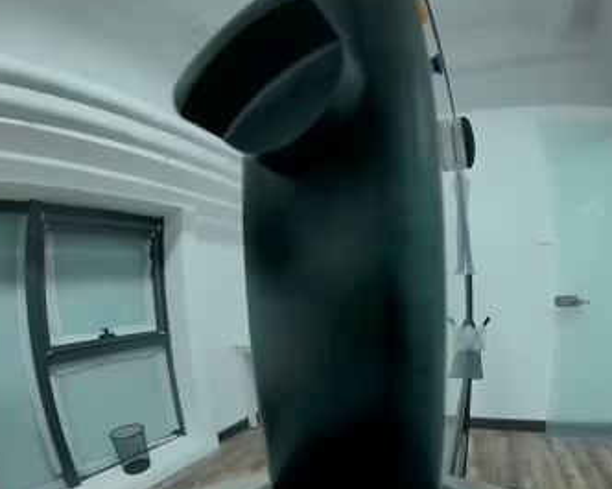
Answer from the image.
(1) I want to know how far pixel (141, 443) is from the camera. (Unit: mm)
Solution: 1430 millimeters
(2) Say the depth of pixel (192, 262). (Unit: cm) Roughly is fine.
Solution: 204 centimeters
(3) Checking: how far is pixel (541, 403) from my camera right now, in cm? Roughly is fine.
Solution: 133 centimeters
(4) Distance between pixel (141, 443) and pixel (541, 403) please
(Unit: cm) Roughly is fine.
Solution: 285 centimeters
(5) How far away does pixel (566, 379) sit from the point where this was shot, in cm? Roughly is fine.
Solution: 127 centimeters
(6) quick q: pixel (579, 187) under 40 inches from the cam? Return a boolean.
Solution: false
